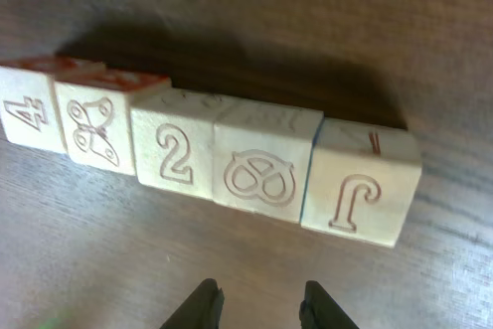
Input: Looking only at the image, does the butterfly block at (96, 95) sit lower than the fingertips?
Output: no
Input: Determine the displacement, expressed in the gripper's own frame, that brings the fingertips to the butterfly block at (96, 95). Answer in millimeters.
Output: 54 millimeters to the left, then 51 millimeters up, then 37 millimeters forward
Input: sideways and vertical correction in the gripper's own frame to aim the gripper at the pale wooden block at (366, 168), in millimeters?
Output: 30 millimeters to the right, then 36 millimeters up
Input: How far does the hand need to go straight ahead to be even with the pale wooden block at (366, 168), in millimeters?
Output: 12 millimeters
